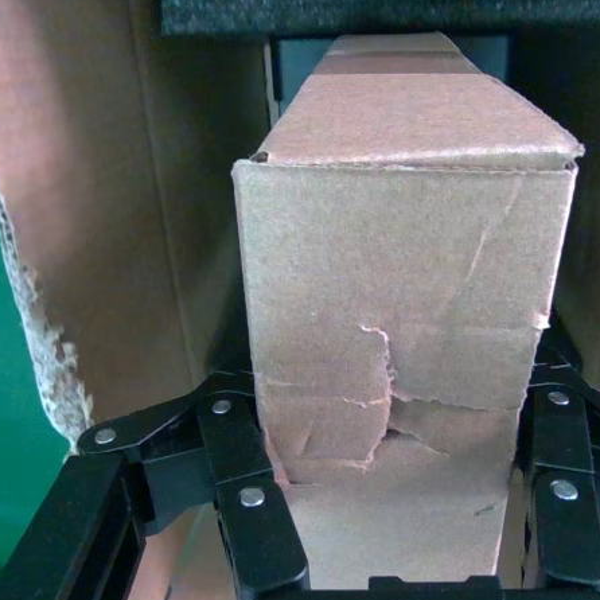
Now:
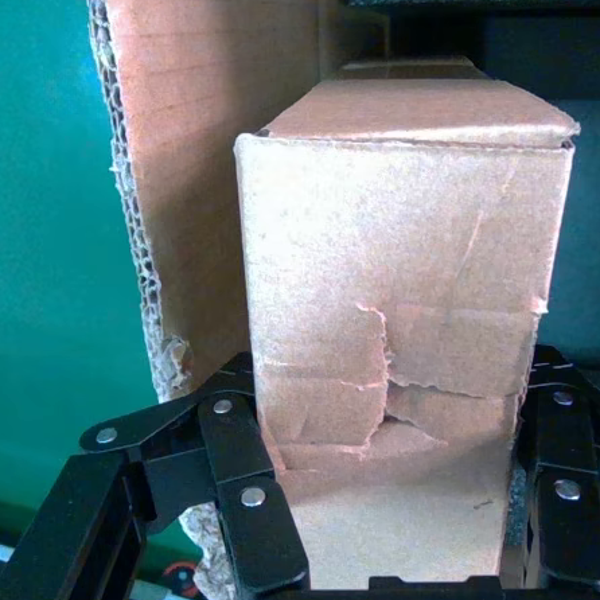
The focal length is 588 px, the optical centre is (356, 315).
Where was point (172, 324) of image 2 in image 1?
[20, 260]
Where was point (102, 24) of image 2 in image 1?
out of view
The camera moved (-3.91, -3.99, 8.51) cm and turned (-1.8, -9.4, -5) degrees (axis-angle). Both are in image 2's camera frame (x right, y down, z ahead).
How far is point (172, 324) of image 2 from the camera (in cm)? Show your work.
Same point in image 1: (20, 260)
Lens distortion: small
With the camera's turn undone = (20, 260) rotated by (1.8, 9.4, 5) degrees = (143, 223)
Parallax in y = 223 - 324 = -101 px
Pixels from centre = 223 - 315 = -92 px
Depth = (focal length * move down - pixels from centre * move ahead) / parallax = (588 * (-3.99) - (-92) * 8.51) / (-101) = (-2346.12 - (-782.92)) / (-101) = -1563.2 / (-101) = 15.5 cm
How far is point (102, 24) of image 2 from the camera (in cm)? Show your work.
Same point in image 1: out of view, so can't triangulate
Estimated depth: about 11.8 cm
